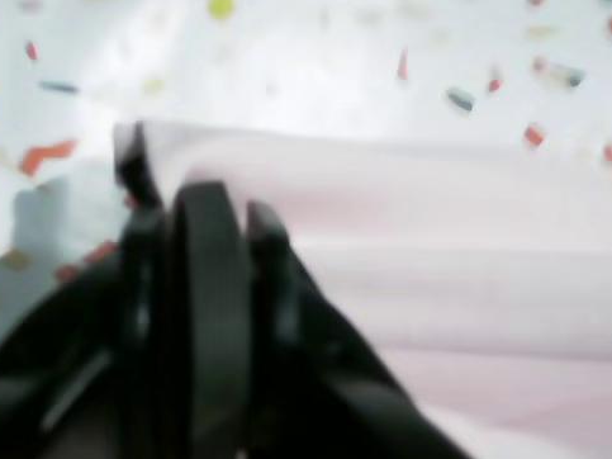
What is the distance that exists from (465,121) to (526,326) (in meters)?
0.07

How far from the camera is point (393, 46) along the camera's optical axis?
23.8 centimetres

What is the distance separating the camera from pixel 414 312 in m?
0.19

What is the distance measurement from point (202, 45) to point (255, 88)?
2.2 centimetres

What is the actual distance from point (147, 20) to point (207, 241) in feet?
0.47

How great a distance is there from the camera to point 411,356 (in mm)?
187

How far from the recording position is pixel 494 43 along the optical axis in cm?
24.9

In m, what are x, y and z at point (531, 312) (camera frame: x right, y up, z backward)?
(0.060, -0.023, -0.196)

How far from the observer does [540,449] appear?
0.610 feet

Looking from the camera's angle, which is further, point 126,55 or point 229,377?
point 126,55

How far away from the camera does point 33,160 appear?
19.0 centimetres

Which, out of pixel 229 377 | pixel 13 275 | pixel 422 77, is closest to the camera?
pixel 229 377

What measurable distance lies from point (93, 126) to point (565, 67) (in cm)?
15.8

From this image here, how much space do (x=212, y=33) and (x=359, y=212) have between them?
0.08 meters

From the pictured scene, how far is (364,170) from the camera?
0.20 m

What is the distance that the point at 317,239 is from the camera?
190 mm

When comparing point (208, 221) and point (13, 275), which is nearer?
point (208, 221)

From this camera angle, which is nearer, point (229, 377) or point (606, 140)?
point (229, 377)

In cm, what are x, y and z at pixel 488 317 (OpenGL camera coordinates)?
(4.8, -2.4, -19.3)

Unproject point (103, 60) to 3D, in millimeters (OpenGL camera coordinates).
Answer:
(-62, 51, -209)

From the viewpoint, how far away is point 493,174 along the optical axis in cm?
21.6

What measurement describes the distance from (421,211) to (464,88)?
0.06 meters

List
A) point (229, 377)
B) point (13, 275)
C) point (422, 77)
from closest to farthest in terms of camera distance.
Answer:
point (229, 377) → point (13, 275) → point (422, 77)
